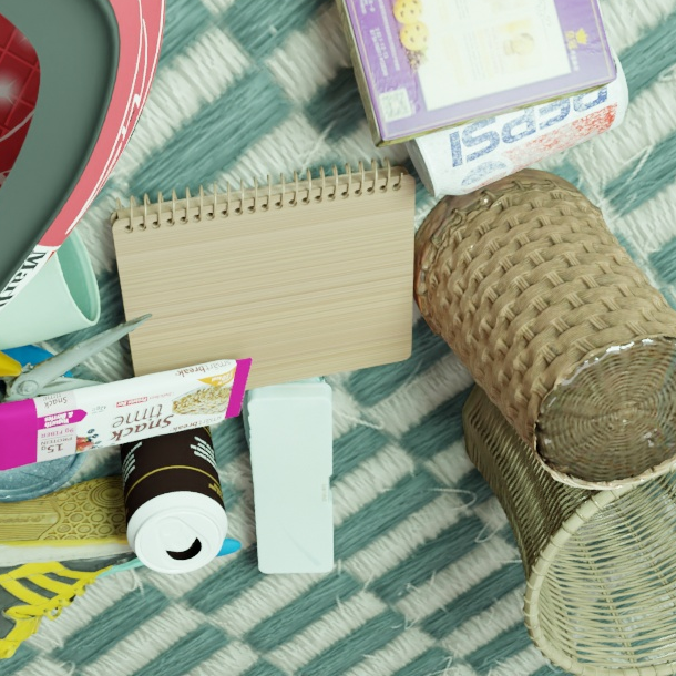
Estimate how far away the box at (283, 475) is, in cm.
82.9
